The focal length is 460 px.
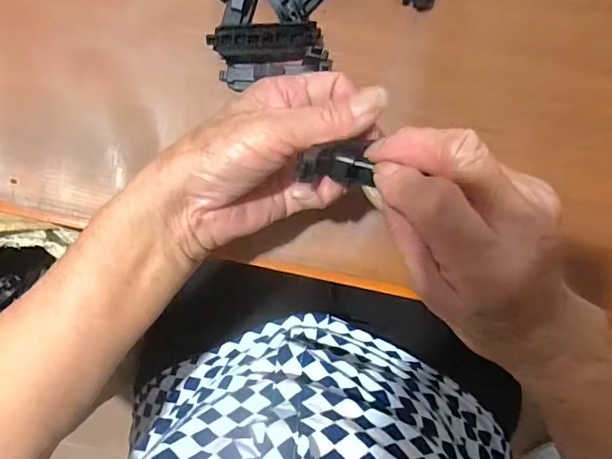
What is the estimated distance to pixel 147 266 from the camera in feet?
0.761

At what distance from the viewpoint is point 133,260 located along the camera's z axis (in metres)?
0.228

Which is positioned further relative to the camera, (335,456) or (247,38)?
(247,38)

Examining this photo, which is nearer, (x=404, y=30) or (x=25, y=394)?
(x=25, y=394)

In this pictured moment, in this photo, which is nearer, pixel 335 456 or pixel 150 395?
pixel 335 456

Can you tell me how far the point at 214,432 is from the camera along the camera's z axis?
0.289m

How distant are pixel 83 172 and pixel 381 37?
23.3 centimetres

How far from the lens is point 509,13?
13.76 inches

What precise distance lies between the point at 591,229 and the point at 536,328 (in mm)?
156

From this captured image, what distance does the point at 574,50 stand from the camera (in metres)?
0.355

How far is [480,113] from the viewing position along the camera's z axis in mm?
349

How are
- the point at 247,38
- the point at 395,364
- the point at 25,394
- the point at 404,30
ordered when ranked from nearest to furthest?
the point at 25,394 → the point at 247,38 → the point at 404,30 → the point at 395,364

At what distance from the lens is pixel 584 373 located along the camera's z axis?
0.239 m

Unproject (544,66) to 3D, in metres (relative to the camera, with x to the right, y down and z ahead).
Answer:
(0.165, -0.113, 0.355)

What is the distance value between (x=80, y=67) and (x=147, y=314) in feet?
0.657

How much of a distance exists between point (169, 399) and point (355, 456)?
196 mm

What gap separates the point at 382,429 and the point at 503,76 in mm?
262

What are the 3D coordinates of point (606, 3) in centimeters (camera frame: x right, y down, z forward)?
(20.2, -15.2, 35.3)

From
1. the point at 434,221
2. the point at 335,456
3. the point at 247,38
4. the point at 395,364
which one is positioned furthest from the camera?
the point at 395,364

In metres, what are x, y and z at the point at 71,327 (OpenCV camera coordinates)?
(-0.120, 0.050, 0.219)

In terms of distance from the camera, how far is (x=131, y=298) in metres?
0.232

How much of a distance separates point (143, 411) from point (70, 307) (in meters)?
0.241

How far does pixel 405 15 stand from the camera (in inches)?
13.52
